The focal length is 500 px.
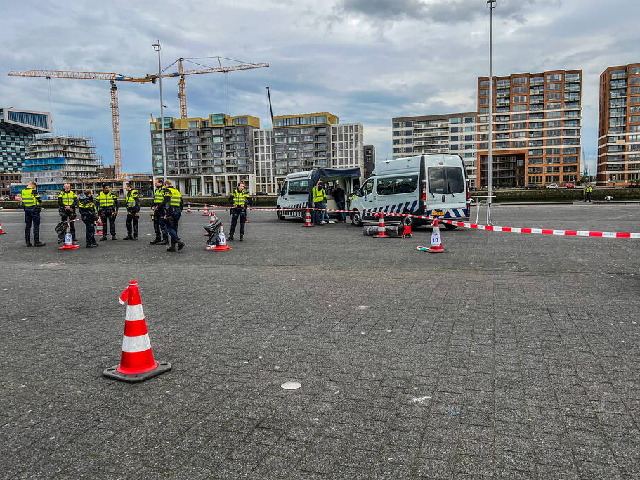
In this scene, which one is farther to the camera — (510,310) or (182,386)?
(510,310)

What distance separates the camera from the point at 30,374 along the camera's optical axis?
13.6 feet

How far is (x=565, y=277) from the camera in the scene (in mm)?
8357

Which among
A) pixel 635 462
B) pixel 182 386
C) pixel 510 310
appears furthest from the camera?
pixel 510 310

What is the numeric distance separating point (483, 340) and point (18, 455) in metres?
3.95

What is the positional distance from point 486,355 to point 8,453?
368 centimetres

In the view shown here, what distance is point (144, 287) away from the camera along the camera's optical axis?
8.11 metres

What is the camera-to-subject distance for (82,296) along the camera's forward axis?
7401 mm

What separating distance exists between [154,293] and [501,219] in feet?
67.9

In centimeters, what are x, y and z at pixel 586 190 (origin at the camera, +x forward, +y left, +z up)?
(4175, -2198, 412)

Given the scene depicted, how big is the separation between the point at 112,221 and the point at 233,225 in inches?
173

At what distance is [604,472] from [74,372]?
388 centimetres

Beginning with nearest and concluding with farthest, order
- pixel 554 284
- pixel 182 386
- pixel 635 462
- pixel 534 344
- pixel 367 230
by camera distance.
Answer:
pixel 635 462
pixel 182 386
pixel 534 344
pixel 554 284
pixel 367 230

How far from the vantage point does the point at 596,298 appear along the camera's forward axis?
680 cm

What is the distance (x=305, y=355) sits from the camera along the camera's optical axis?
15.0 feet

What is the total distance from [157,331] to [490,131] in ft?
117

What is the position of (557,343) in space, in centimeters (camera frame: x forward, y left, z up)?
(482, -227, -99)

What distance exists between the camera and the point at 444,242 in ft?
46.3

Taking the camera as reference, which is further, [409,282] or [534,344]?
[409,282]

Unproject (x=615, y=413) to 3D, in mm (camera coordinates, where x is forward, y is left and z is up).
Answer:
(3321, -1936, -1139)

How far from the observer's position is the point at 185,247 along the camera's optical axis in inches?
549

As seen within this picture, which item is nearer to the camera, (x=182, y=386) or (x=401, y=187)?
(x=182, y=386)

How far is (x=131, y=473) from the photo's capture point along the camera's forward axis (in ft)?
8.79
